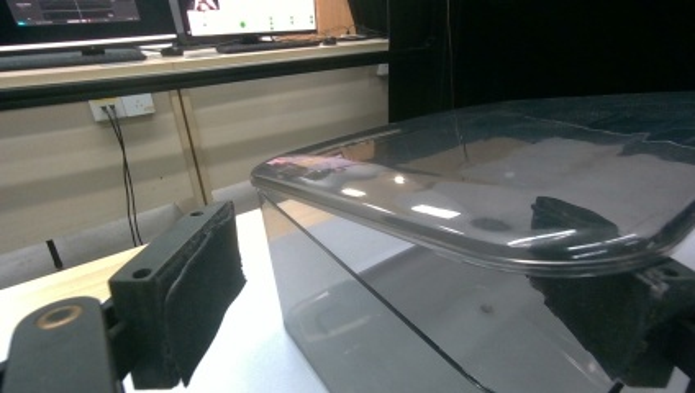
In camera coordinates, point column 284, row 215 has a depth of 6.7 inches.
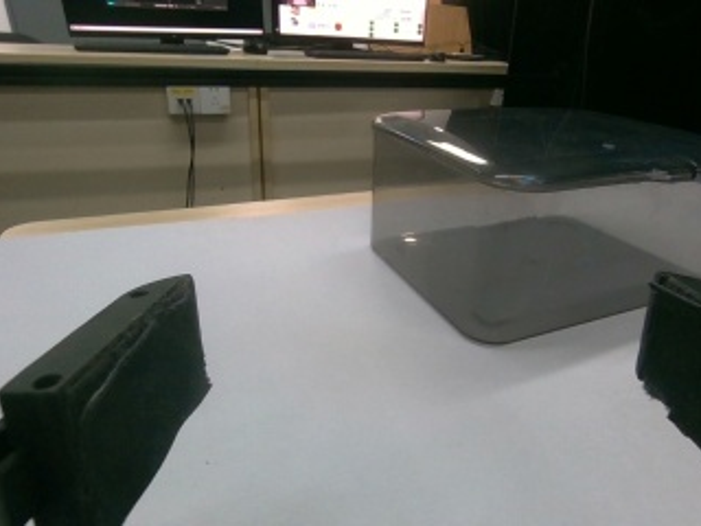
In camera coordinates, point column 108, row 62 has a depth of 47.7 inches.
